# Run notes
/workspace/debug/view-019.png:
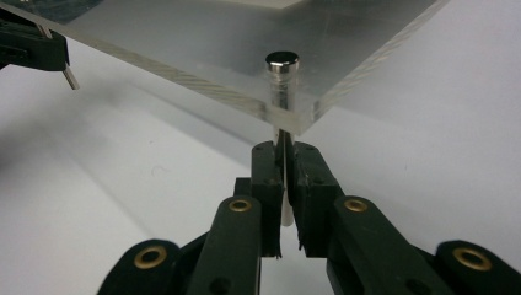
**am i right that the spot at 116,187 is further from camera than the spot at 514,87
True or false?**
True

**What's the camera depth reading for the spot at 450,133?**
I'd estimate 6 inches.

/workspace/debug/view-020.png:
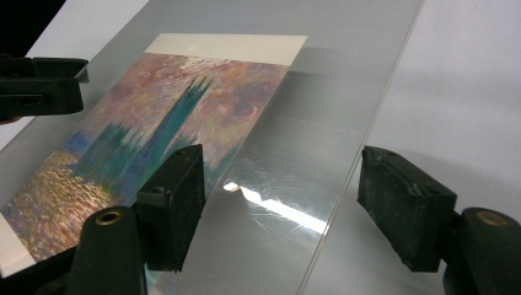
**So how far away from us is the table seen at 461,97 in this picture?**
It's about 5 inches away.

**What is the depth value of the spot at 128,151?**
I'd estimate 6 inches.

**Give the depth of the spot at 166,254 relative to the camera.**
The depth is 3 inches.

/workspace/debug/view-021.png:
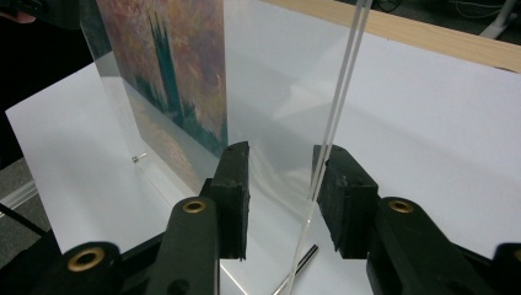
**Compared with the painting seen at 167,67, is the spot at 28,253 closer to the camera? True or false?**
False

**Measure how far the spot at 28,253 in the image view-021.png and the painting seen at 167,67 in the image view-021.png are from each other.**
About 18 inches, straight-line.

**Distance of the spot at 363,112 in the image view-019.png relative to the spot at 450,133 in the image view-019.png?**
Roughly 2 inches.

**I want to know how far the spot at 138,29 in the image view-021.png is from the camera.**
Depth: 6 inches.

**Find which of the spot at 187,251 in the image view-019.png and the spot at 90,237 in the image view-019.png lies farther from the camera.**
The spot at 90,237 in the image view-019.png lies farther out.

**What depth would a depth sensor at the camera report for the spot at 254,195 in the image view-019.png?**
About 3 inches from the camera.

